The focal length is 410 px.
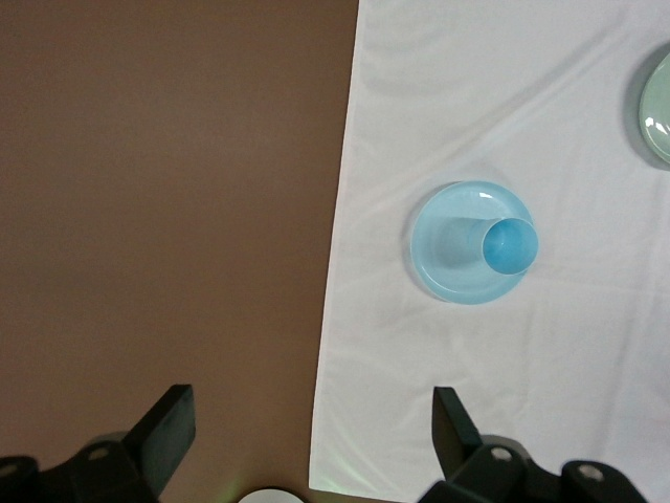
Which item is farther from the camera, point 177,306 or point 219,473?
point 219,473

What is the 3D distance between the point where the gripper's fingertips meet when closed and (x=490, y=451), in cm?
7.8

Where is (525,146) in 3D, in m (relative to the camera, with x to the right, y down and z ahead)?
(0.271, -0.159, 0.585)

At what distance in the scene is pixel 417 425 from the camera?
0.66 metres

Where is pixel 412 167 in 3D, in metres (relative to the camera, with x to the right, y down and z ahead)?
(0.109, -0.129, 0.590)

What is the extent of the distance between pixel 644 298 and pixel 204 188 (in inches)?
27.33

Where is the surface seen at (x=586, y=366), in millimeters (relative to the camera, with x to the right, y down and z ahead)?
(398, 176, 644)

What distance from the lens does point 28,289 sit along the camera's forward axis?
2.059ft

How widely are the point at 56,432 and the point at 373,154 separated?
2.259ft

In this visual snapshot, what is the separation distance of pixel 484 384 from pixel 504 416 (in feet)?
0.22

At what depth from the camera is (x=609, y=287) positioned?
2.044 feet

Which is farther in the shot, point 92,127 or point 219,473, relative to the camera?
point 219,473

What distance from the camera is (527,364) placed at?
2.111 feet

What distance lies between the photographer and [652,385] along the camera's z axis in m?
0.65

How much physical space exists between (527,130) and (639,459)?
1.882 feet

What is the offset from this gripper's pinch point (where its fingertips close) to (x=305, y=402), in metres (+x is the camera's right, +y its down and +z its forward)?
(-0.043, 0.176, 0.494)

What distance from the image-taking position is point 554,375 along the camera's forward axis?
647 millimetres

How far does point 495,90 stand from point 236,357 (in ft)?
1.83

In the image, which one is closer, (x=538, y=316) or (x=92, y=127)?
(x=92, y=127)

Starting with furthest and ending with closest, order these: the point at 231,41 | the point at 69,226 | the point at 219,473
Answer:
the point at 219,473 → the point at 69,226 → the point at 231,41

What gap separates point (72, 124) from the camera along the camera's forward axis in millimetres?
584

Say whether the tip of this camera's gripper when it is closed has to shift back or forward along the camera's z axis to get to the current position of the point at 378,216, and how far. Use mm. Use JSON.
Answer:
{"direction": "forward", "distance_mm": 439}

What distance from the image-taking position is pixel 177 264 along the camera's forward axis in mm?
620

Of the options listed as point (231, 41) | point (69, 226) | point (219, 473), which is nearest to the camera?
point (231, 41)

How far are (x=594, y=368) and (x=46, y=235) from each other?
0.88 meters

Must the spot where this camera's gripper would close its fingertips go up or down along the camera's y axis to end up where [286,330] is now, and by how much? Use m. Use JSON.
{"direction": "down", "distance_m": 0.055}

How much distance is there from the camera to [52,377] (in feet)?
2.15
